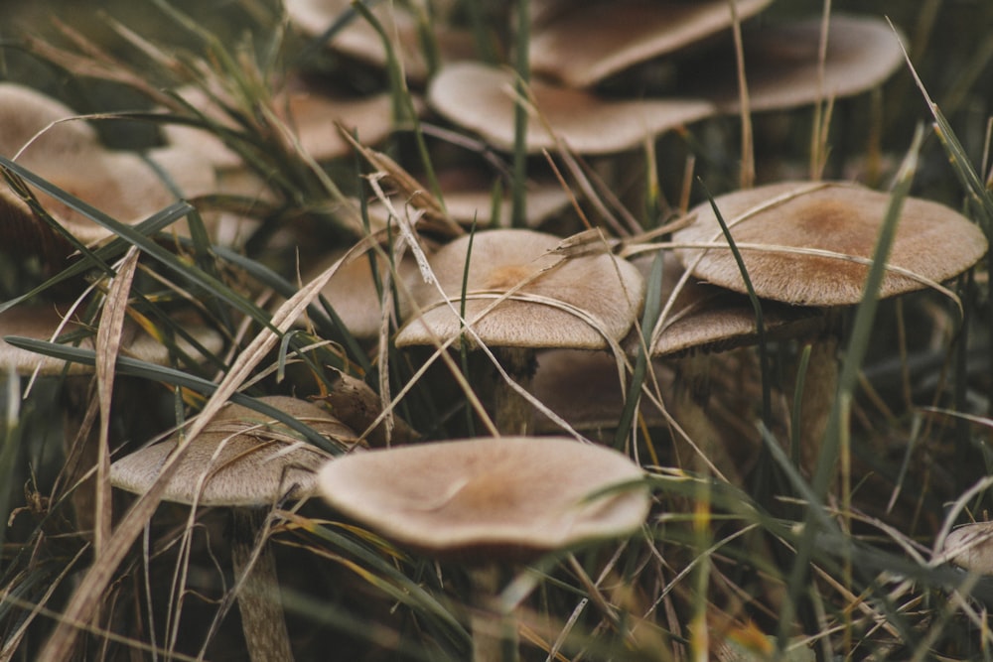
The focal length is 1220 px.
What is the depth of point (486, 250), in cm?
23.1
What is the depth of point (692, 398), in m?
0.25
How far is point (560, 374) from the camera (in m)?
0.26
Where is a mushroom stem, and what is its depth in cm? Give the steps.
Location: (816, 400)
Endpoints: (806, 473), (828, 334)
Span in pixels = sqrt((828 - 806)^2 + (473 - 334)^2) = 141 px
Actual span: about 2.8 cm
Depth = focal length * actual span / span in pixels = 1220 * 2.8 / 141 = 24.2 cm
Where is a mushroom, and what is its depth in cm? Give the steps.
Location: (555, 111)
Endpoints: (428, 97), (710, 115)
Span in pixels = sqrt((710 - 428)^2 + (115 - 97)^2) = 283 px
Actual span: about 6.7 cm
Depth = focal length * actual span / span in pixels = 1220 * 6.7 / 283 = 28.9 cm
